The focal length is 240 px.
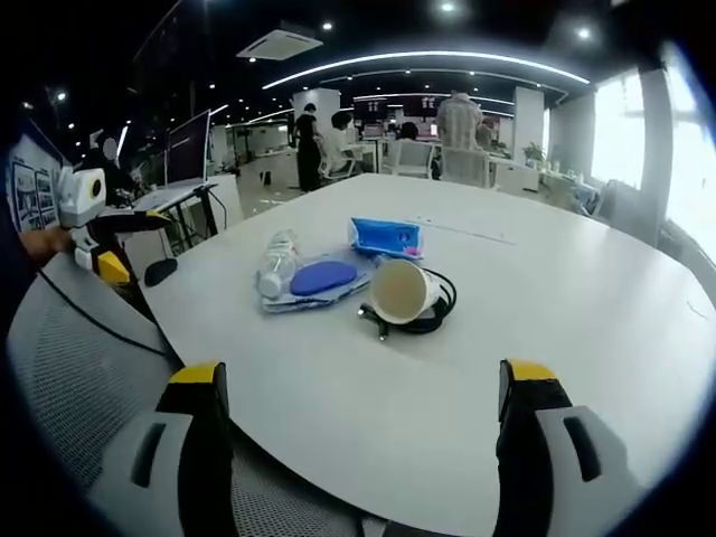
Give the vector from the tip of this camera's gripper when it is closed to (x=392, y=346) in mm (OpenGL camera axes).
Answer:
(25, -42, -140)

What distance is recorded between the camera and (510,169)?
238.8 cm

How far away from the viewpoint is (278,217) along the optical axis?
682mm

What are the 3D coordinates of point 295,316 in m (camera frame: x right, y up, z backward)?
(-0.092, -0.073, -0.318)

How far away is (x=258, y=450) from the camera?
15.1 centimetres

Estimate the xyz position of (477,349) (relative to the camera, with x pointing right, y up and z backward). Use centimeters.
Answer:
(14.1, -10.4, -25.0)

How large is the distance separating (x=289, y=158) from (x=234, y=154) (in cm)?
180.0

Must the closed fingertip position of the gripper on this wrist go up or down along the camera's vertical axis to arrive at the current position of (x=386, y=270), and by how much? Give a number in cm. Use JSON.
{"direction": "up", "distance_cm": 4.8}

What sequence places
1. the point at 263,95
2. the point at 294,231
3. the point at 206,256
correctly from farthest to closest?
1. the point at 263,95
2. the point at 294,231
3. the point at 206,256

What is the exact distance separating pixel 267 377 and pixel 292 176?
15.725ft

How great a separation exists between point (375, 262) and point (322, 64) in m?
5.090

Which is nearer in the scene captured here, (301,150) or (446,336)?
(446,336)

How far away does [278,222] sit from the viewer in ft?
2.125

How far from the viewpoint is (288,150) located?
418.4 centimetres

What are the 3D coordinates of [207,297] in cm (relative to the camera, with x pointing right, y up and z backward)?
(-27.3, -5.8, -35.2)

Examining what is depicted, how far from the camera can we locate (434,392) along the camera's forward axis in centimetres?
20.9

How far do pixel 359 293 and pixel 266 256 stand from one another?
162mm

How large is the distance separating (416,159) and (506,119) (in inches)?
150.60

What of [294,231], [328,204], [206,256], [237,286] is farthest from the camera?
[328,204]

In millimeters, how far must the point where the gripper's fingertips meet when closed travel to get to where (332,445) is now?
118

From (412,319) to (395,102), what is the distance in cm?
366.8

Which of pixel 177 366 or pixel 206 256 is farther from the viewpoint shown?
pixel 206 256

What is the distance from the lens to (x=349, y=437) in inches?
6.73

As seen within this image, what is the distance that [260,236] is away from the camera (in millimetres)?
563

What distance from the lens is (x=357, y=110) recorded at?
3269 millimetres

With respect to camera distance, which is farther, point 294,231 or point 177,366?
point 294,231

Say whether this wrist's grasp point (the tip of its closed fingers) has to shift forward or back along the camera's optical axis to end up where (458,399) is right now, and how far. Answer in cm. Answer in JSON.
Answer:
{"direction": "forward", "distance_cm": 6.9}
